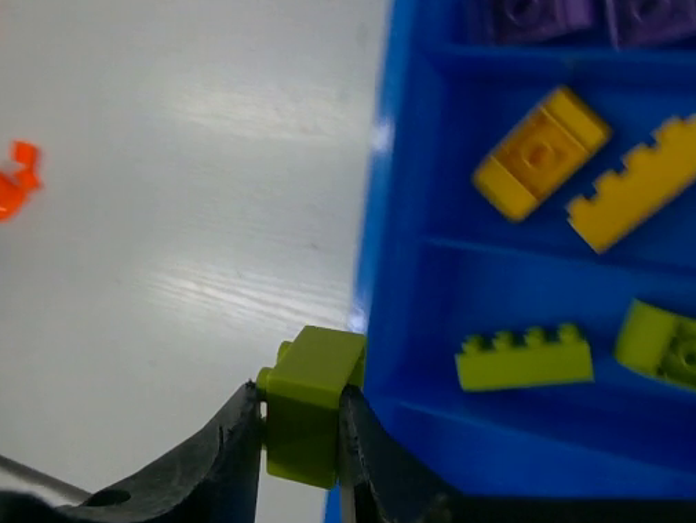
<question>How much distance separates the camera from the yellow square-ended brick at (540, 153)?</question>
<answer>10.2 inches.</answer>
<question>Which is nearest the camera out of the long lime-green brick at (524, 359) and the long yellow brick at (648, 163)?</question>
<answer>The long yellow brick is nearer the lens.</answer>
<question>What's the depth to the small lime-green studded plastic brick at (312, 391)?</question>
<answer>It's roughly 5.3 inches from the lens.</answer>
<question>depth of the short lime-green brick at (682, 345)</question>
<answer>I'd estimate 9.9 inches.</answer>
